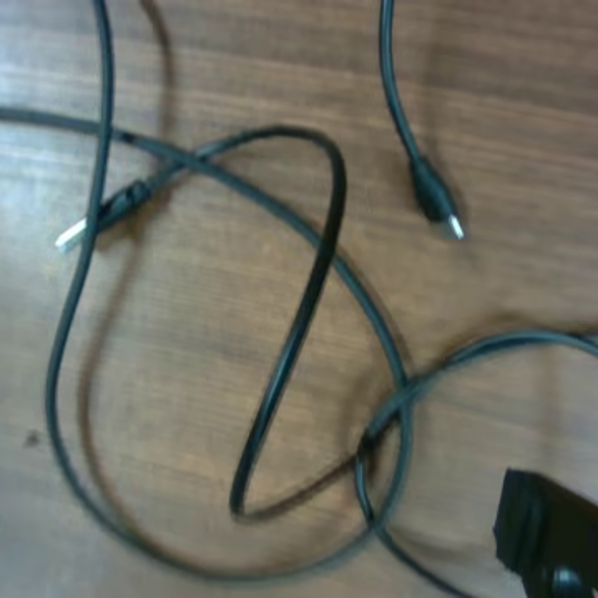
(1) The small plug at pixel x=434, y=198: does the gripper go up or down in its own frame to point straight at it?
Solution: Up.
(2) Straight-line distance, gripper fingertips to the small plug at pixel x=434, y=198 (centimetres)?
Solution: 11.8 cm.
